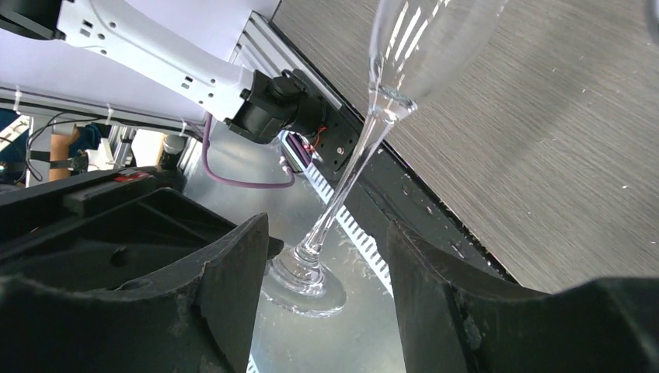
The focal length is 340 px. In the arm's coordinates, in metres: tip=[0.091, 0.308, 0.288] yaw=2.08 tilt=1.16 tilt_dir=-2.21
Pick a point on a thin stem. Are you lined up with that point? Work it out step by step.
Thin stem: pixel (378, 126)
Spot straight below the gripper: (508, 225)
Gap right in the image ≈ 0.007 m (measured in the arm's xy plane; from this camera angle, the point appears left of the landing spot)
Gap up in the image ≈ 0.051 m
Image right, in the arm's axes = (cos(yaw), sin(yaw)) = (cos(2.08), sin(2.08)) = (-0.487, 0.873)
Image up, in the arm's axes = (-sin(yaw), cos(yaw)) = (-0.873, -0.487)
Move = gap right × image right + gap up × image up = 0.007 × (-0.487, 0.873) + 0.051 × (-0.873, -0.487) = (-0.048, -0.019) m
New position = tip + move = (0.091, 0.308) + (-0.048, -0.019) = (0.043, 0.289) m
Distance to move = √((-0.048)² + (-0.019)²) = 0.052 m
Lined up (within 0.02 m)? 0.052 ≥ 0.02, so no
